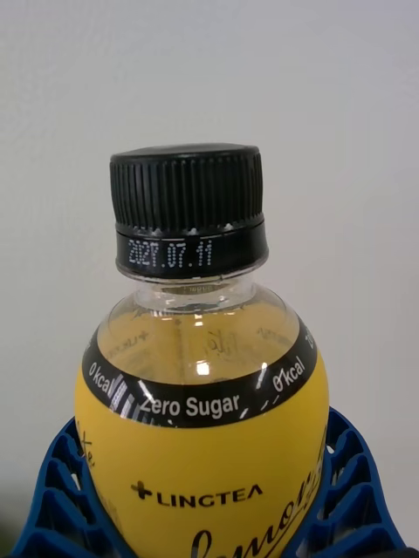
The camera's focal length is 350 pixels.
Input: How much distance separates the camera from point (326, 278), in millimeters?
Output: 262
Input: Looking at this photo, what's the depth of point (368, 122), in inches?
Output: 9.9
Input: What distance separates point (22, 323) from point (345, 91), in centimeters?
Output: 29.9
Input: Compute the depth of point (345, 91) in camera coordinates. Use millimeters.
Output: 249
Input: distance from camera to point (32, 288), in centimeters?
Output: 25.7
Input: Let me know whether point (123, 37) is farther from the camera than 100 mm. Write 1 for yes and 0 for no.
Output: 1
